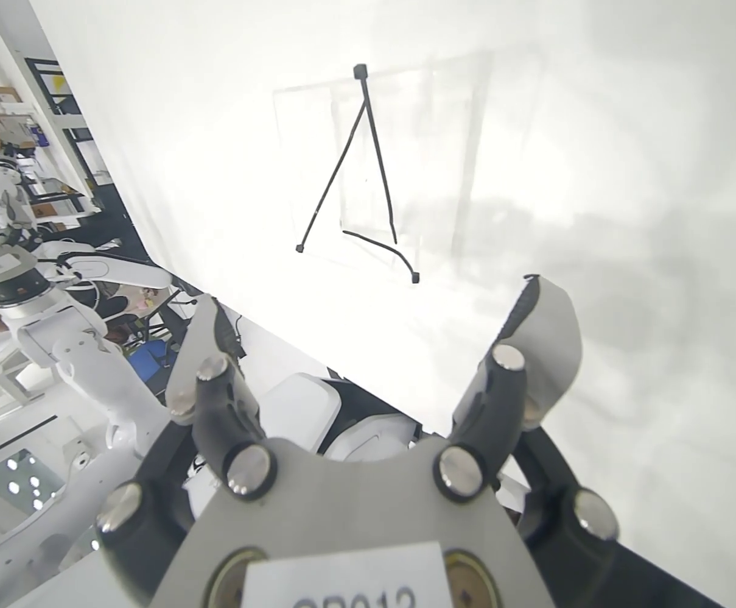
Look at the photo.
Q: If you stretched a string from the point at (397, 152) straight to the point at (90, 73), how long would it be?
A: 53.6 centimetres
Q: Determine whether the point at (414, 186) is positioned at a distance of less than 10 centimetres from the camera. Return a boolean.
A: False
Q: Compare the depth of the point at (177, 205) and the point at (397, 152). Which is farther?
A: That would be the point at (177, 205).
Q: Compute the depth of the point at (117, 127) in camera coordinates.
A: About 39.3 centimetres.
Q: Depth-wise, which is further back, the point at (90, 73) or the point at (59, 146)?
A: The point at (59, 146) is further away.
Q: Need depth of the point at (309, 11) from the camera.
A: About 14.4 centimetres.
